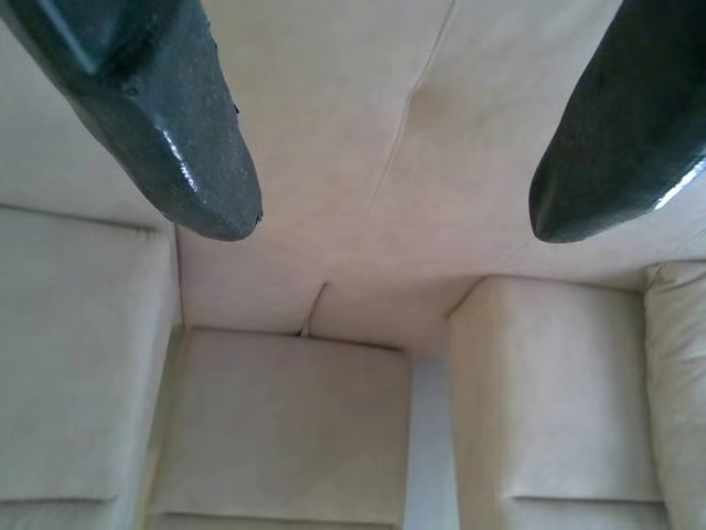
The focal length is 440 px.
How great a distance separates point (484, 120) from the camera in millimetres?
557

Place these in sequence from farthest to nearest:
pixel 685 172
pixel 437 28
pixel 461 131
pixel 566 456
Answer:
pixel 566 456, pixel 461 131, pixel 437 28, pixel 685 172

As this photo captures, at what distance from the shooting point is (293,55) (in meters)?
0.481

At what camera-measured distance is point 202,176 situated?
7.1 centimetres

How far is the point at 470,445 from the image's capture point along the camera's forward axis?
833mm

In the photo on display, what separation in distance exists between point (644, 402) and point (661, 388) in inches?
1.75

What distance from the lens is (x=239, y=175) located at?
0.299 ft

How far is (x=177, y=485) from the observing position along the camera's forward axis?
908 mm

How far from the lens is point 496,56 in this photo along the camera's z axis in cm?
48.6

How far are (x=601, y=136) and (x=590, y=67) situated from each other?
0.015m

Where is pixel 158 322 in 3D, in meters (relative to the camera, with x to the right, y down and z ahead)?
(-0.317, 0.089, 0.715)

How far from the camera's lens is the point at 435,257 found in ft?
2.668

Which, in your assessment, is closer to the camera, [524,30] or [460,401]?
[524,30]

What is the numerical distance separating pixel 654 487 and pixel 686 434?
0.393ft

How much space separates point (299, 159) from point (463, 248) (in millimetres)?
349

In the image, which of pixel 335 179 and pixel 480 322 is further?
pixel 480 322

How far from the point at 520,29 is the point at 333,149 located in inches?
10.16

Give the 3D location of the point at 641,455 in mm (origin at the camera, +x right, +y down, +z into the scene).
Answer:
(544, 354, 819)

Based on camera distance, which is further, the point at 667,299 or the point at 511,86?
the point at 667,299

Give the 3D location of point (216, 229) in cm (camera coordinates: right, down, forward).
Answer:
(-2.7, -0.8, 8.6)

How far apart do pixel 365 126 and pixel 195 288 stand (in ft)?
1.756

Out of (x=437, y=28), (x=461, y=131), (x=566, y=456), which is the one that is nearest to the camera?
(x=437, y=28)

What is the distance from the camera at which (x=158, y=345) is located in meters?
0.736
